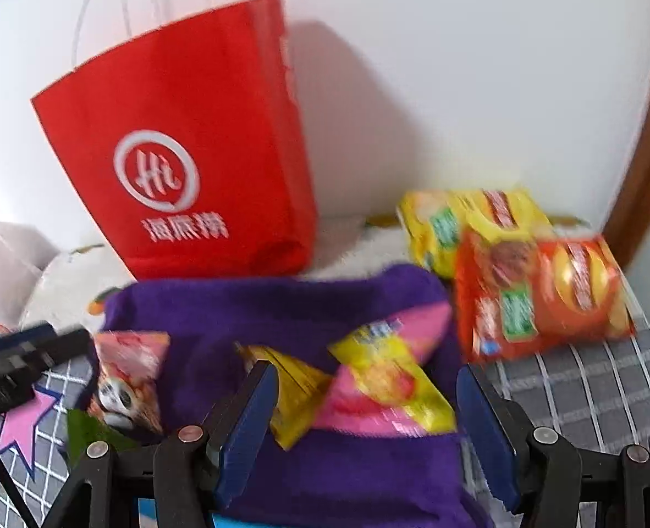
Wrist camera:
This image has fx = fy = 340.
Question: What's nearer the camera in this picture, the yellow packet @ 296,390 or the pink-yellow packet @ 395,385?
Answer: the pink-yellow packet

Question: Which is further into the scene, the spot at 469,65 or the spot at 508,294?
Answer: the spot at 469,65

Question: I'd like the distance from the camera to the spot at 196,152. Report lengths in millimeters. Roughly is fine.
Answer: 243 mm

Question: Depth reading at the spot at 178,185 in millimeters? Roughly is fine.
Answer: 267 mm

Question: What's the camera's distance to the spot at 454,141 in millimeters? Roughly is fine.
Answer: 355 mm

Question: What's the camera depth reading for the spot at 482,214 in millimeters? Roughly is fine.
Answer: 315 mm

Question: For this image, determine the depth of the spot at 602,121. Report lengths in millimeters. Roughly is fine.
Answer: 300 mm

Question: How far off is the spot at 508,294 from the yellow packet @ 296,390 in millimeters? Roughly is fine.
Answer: 186 mm

